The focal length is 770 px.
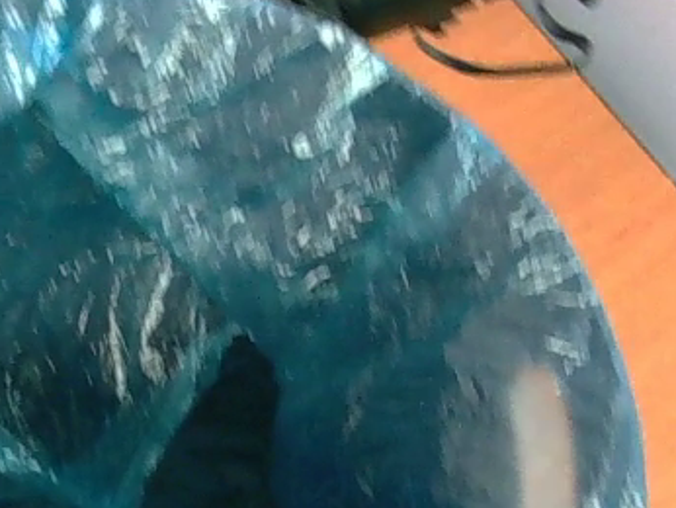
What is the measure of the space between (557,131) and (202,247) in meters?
0.502

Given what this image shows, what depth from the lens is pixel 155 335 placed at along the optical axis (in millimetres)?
331

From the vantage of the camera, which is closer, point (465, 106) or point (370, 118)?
point (370, 118)

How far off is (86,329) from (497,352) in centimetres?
18.4

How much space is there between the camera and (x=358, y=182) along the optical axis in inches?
9.44

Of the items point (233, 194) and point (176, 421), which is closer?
point (233, 194)

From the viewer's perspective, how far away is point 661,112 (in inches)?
30.35

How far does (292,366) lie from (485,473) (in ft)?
0.274

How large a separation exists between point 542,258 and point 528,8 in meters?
0.645

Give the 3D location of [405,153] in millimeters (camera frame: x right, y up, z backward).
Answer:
(19, 29, -234)

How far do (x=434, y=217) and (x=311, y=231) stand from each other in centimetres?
3.9

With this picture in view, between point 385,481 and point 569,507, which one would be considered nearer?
point 569,507

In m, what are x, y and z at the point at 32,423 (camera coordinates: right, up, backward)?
(-0.132, -0.073, -0.313)

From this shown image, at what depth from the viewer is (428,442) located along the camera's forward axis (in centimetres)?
22.4

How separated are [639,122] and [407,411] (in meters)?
0.641

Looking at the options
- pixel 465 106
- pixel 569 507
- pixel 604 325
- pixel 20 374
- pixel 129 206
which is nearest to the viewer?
pixel 569 507

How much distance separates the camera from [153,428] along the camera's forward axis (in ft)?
1.089

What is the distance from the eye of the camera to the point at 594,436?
200mm

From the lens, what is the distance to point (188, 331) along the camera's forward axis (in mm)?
335

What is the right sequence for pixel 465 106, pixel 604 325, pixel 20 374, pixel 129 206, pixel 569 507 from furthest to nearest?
pixel 465 106 → pixel 20 374 → pixel 129 206 → pixel 604 325 → pixel 569 507

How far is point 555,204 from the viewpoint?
2.114 feet

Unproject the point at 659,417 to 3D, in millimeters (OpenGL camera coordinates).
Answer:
(229, -119, -580)

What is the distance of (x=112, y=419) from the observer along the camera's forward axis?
0.328 meters
